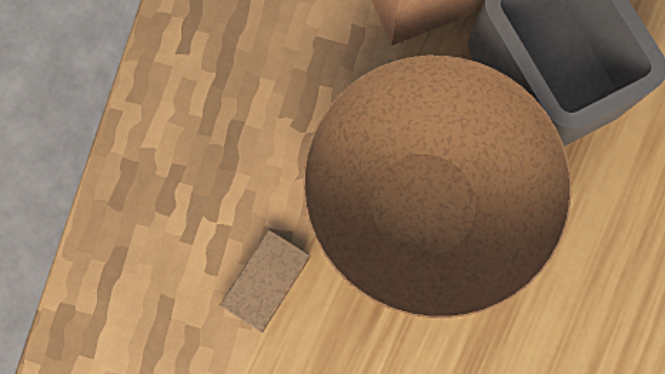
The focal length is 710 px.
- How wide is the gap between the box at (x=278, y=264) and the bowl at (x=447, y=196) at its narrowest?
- 0.9 inches.
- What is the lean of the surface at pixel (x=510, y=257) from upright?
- 33 degrees.
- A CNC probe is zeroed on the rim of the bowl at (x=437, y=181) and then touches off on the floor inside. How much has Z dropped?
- 2.7 inches.
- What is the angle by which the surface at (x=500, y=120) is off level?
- 62 degrees.
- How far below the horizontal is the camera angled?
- 79 degrees.
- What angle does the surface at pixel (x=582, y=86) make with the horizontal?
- 0 degrees.
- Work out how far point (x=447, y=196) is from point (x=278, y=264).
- 4.3 inches.
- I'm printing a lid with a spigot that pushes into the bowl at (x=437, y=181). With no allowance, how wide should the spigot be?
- 5.4 inches.
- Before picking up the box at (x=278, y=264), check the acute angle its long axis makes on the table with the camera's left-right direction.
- 58 degrees.
